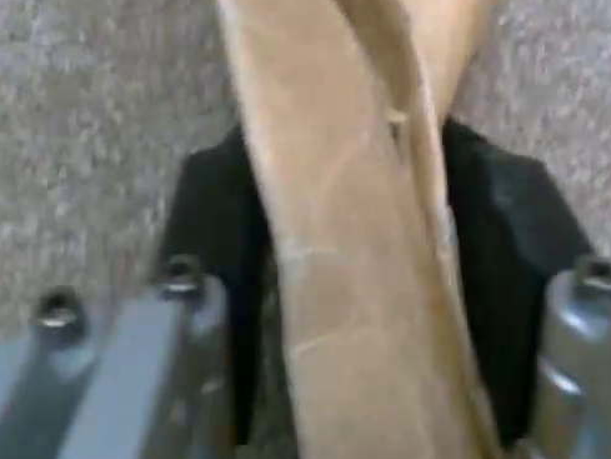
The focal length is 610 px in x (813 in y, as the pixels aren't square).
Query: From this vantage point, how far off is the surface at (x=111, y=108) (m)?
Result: 0.132
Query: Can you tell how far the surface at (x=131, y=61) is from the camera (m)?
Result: 0.134
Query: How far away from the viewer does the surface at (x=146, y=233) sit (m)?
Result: 0.130
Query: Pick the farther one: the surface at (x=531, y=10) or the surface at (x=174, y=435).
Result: surface at (x=531, y=10)
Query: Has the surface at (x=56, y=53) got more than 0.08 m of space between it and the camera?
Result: yes
